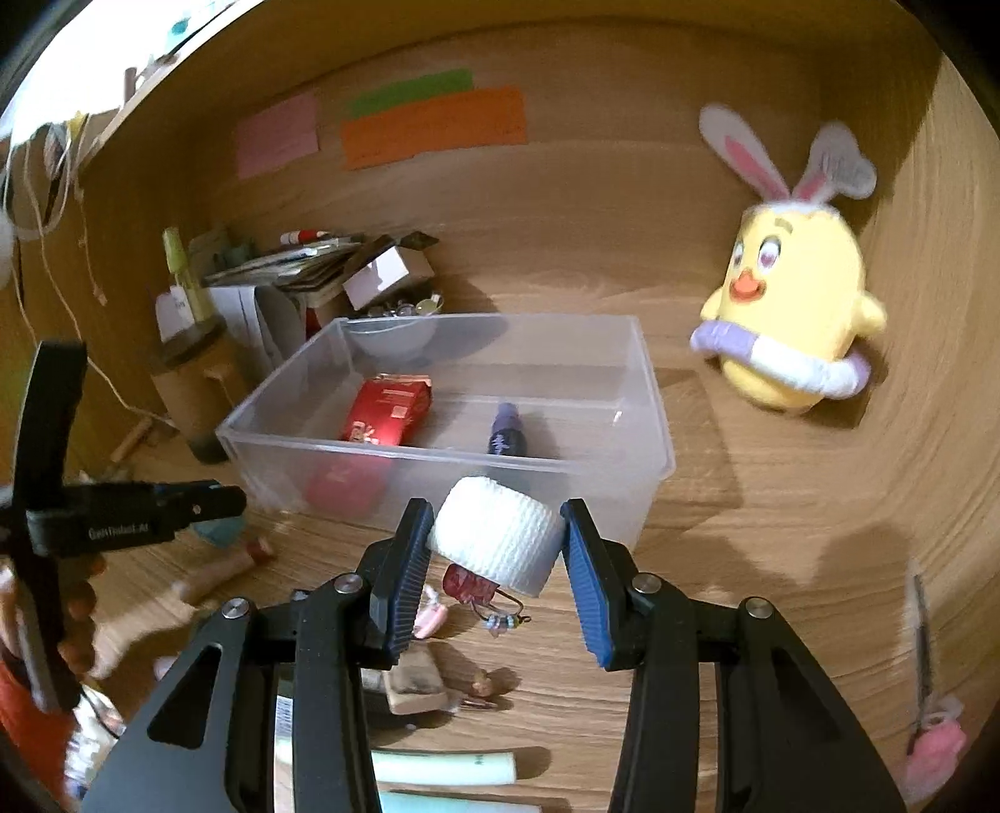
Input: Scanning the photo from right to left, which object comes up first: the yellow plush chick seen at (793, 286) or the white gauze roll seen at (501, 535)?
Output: The yellow plush chick.
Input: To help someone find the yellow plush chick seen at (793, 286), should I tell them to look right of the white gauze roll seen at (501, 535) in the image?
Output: Yes.
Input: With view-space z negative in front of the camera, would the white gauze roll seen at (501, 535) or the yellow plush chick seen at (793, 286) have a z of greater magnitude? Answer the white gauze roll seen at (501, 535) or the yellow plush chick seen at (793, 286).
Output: The yellow plush chick.
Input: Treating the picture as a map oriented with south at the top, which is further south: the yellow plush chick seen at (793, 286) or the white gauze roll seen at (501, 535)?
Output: The yellow plush chick.
